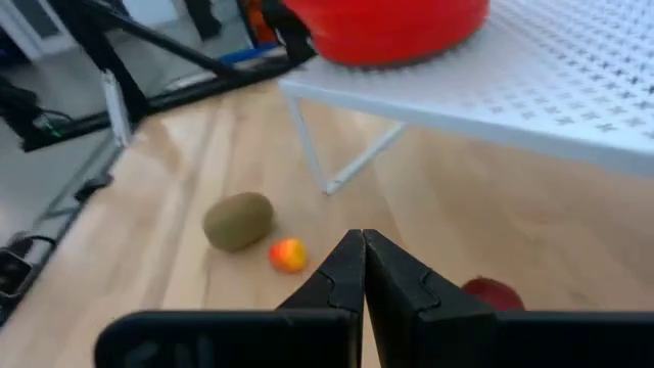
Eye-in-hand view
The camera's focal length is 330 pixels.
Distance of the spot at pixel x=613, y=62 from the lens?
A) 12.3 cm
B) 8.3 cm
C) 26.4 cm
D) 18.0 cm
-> D
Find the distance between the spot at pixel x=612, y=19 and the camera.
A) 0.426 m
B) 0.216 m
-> B
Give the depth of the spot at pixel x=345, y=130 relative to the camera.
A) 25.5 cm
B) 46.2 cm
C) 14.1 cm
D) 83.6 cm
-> B
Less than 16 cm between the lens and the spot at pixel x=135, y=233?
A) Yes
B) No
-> B
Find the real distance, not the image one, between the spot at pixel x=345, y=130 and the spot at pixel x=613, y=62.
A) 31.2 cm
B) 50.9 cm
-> A
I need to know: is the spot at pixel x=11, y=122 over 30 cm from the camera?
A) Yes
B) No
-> A
